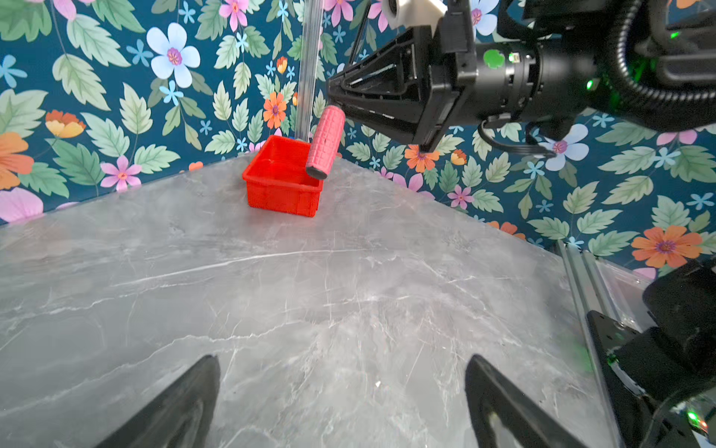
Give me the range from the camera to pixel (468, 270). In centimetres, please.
43.5cm or so.
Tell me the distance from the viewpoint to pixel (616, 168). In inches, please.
Close to 18.8in.
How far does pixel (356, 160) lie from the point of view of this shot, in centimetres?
Somewhere near 73.2cm.
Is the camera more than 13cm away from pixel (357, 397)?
Yes.
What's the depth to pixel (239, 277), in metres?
0.330m or so.
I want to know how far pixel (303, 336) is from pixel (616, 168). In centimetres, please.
Close to 63.8cm.
